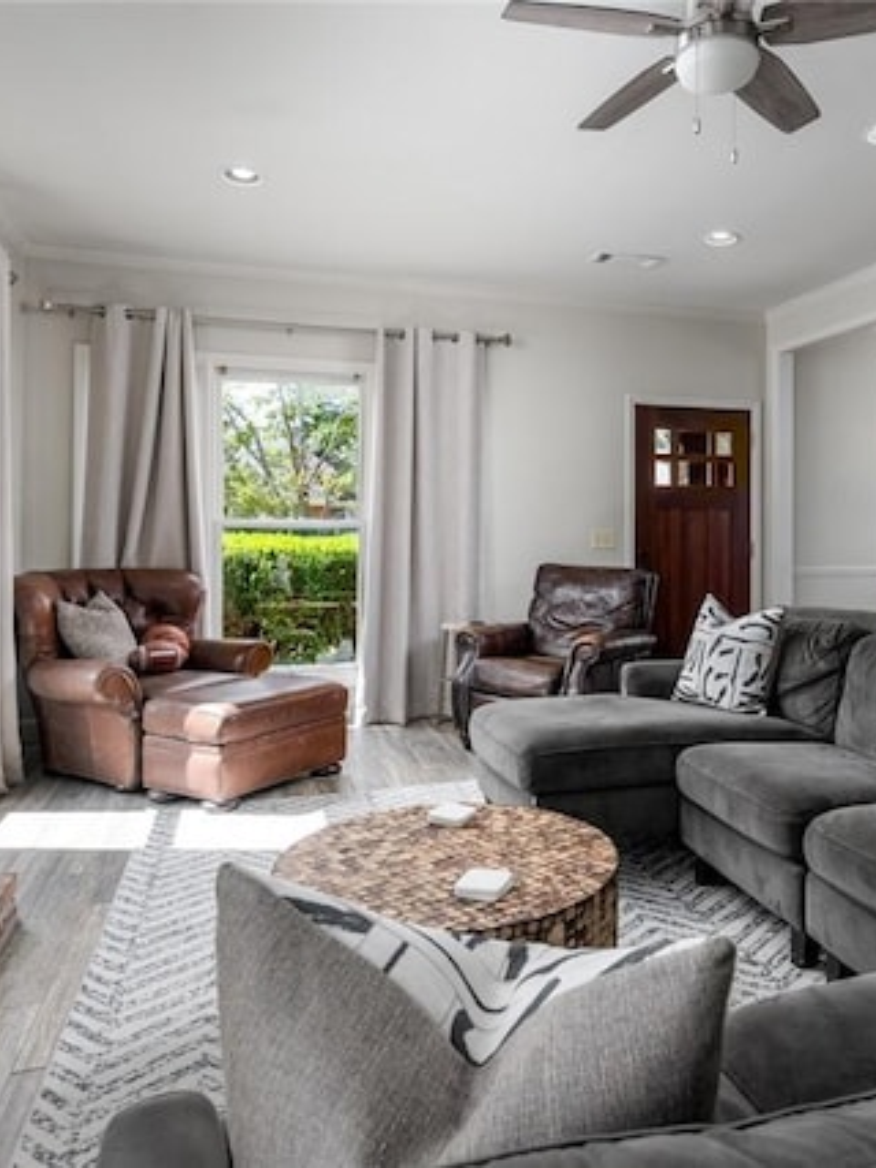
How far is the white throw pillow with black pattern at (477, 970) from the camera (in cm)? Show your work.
Edge pixels: (262, 878), (702, 941)
Real size ≈ 34.5 cm
Size in pixels = √((702 - 262)² + (941 - 878)²) = 444 px
Focal length ≈ 930 px
Depth = focal length · real size / size in pixels = 930 · 34.5 / 444 = 72.3 cm
